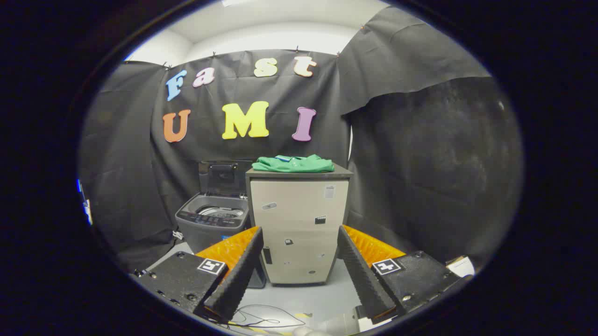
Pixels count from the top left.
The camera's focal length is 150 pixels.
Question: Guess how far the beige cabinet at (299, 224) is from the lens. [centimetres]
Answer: Approximately 56.3 cm.

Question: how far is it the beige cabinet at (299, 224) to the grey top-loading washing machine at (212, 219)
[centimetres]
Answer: Approximately 37.8 cm.

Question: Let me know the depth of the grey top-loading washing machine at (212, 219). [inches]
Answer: Approximately 21.0 in.

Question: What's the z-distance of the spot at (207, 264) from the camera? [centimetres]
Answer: Approximately 6.0 cm.

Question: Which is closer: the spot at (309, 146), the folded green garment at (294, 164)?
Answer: The folded green garment at (294, 164).

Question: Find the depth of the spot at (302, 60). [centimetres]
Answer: Approximately 94.9 cm.

